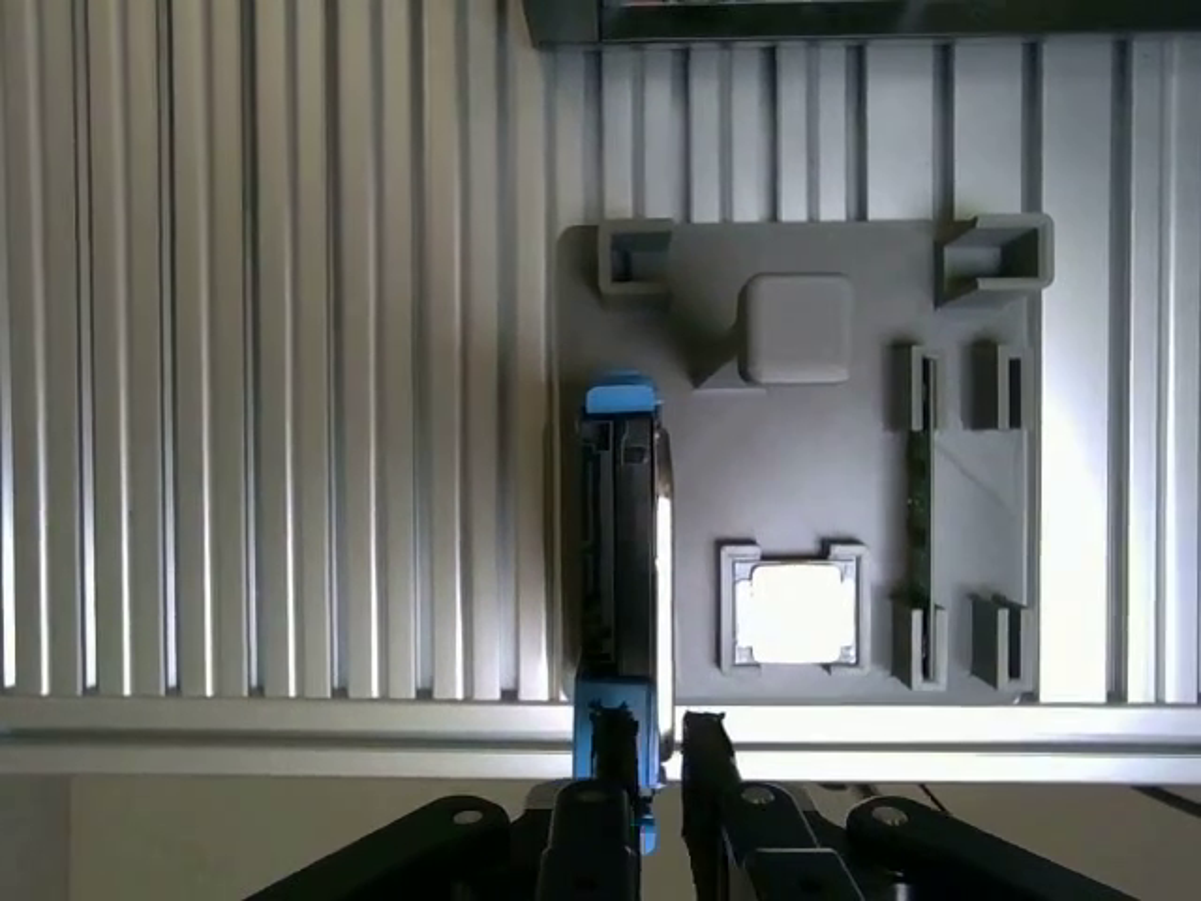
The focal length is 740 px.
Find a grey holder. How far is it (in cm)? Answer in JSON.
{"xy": [995, 258], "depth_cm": 31.1}
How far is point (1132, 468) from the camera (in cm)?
32.9
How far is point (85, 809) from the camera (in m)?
1.233
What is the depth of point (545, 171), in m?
0.336
